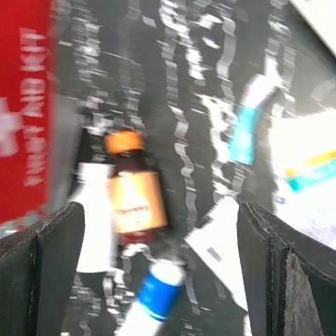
[request] What is the depth value of the blue-and-white bottle at x=151, y=299 in cm? Number only.
[reply] 31.6
[request] Let me check the distance from the brown bottle at x=130, y=192 to the blue-and-white bottle at x=151, y=299. I need it in cm. Number only.
[reply] 9.4
[request] Is point x=7, y=295 further away from the camera than the brown bottle at x=130, y=192? Reply YES or NO.
[reply] NO
[request] Q: distance between point x=246, y=103 and point x=319, y=88 in cm? Number only.
[reply] 6.1
[request] I want to know how far point x=43, y=149 is from the camera. I need it in cm. Number only.
[reply] 27.0
[request] What depth would a depth sensor at the camera report for point x=119, y=212 in cm? Number only.
[reply] 31.9
